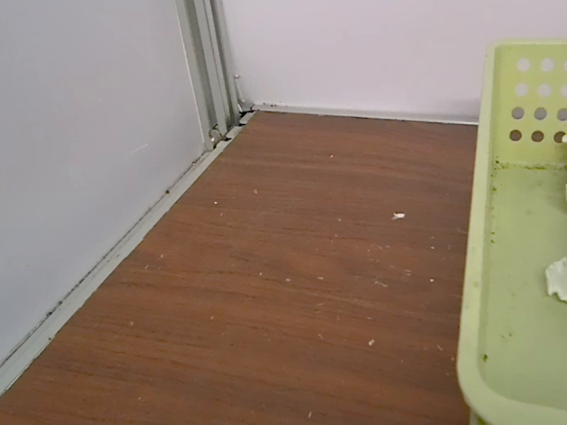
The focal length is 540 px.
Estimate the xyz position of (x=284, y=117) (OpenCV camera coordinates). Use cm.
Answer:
(0.3, -8.0, 49.7)

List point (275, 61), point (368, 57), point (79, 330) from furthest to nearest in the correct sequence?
point (275, 61)
point (368, 57)
point (79, 330)

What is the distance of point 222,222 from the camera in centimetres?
37.6

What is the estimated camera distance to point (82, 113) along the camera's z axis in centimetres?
40.3

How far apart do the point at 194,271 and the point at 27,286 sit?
0.113 meters

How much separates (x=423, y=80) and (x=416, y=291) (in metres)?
0.247

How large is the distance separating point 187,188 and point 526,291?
0.248 meters

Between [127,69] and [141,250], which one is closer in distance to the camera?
[141,250]

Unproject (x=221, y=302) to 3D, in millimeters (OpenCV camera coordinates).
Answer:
(-33, 48, 313)

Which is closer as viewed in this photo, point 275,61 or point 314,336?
point 314,336

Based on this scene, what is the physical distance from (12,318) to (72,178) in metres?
0.095

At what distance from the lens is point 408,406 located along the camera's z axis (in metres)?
0.242

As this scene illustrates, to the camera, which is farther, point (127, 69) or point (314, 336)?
point (127, 69)

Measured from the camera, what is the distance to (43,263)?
377mm

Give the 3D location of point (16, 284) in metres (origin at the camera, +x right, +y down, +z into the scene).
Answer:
(-0.165, 0.042, 0.359)

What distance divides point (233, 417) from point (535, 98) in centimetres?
27.6

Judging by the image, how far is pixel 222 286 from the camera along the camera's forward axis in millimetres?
325

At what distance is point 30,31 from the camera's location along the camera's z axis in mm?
361

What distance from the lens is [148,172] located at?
1.531 feet

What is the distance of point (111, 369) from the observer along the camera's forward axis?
28.5 centimetres

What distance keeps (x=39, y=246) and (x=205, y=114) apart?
209mm

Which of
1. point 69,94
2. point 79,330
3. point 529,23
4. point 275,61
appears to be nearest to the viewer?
point 79,330

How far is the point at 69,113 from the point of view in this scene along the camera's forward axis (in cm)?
39.4
